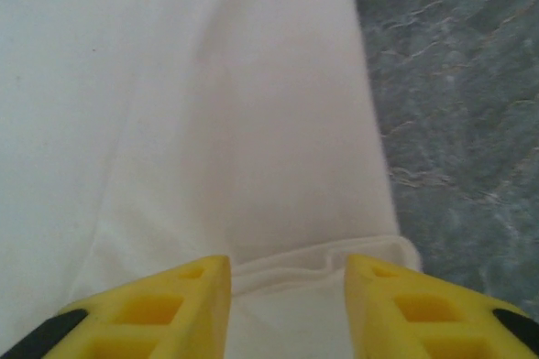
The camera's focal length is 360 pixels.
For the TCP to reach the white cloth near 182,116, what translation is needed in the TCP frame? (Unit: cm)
Left 3.5 centimeters; up 2.7 centimeters; forward 4.0 centimeters

